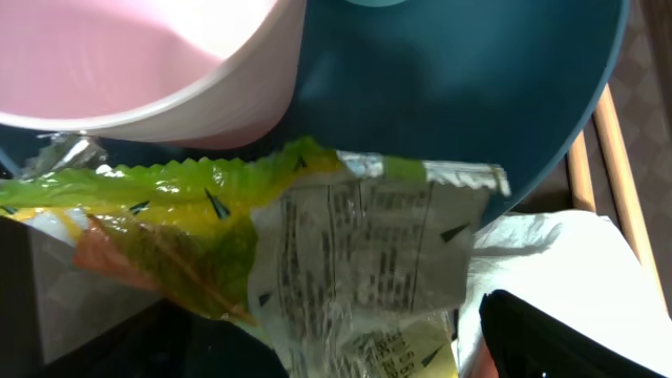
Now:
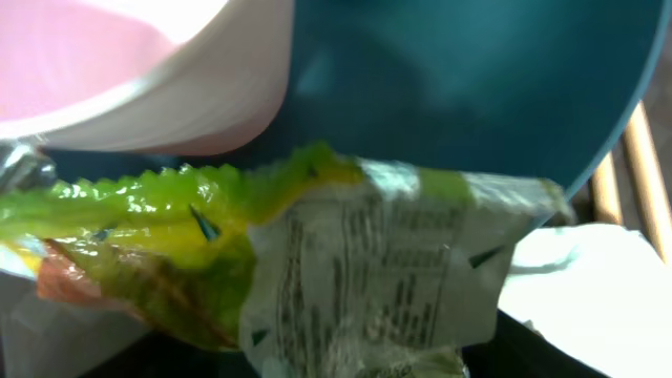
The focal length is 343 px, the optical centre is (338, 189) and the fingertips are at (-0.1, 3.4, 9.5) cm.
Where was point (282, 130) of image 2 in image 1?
[290, 127]
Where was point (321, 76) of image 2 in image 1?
[325, 77]
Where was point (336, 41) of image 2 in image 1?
[337, 47]
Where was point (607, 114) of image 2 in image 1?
[578, 107]
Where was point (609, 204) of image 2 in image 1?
[584, 191]
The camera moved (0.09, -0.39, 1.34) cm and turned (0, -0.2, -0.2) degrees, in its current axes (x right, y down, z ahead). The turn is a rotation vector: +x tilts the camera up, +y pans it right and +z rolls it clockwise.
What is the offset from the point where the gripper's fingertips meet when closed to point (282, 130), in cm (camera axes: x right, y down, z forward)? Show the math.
In image 1: (290, 127)
Lens distortion: small
With the camera's turn undone = (290, 127) rotated by (0, 0.2, 0.2) degrees = (291, 127)
Shift in x = 291 - 282 = 9 px, too small to triangulate
Depth by eye ≈ 12.4 cm
Right of the camera = (x - centre x) · depth / focal length = (282 - 338) · 12.4 / 343 = -2.0 cm
Down from the camera = (y - centre y) · depth / focal length = (130 - 189) · 12.4 / 343 = -2.1 cm
From the fingertips = (right, down, depth) - fingertips = (-2.0, -2.1, 12.4) - (-0.1, 3.4, 9.5) = (-1.9, -5.5, 2.9) cm
Between the fingers? no
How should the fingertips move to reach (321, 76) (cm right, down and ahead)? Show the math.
In image 1: (325, 77)
Lens distortion: small
With the camera's turn undone = (325, 77) rotated by (0, 0.2, 0.2) degrees = (327, 77)
Shift in x = 327 - 321 = 6 px, too small to triangulate
Depth by eye ≈ 12.9 cm
Right of the camera = (x - centre x) · depth / focal length = (321 - 338) · 12.9 / 343 = -0.6 cm
Down from the camera = (y - centre y) · depth / focal length = (76 - 189) · 12.9 / 343 = -4.2 cm
From the fingertips = (right, down, depth) - fingertips = (-0.6, -4.2, 12.9) - (-0.1, 3.4, 9.5) = (-0.5, -7.6, 3.4) cm
Between the fingers? no
